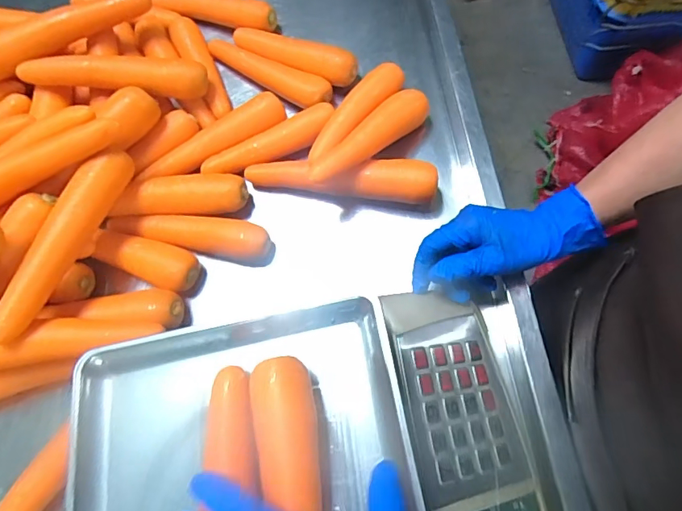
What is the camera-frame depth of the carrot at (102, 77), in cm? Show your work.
Opposite edges: (16, 68), (208, 81)
Physical span parallel to the image plane: about 23.4 cm
Span in pixels = sqrt((208 - 16)^2 + (81 - 68)^2) = 192 px
Focal length: about 460 px
Distance from the camera = focal length * physical span / span in pixels = 460 * 23.4 / 192 = 56.1 cm
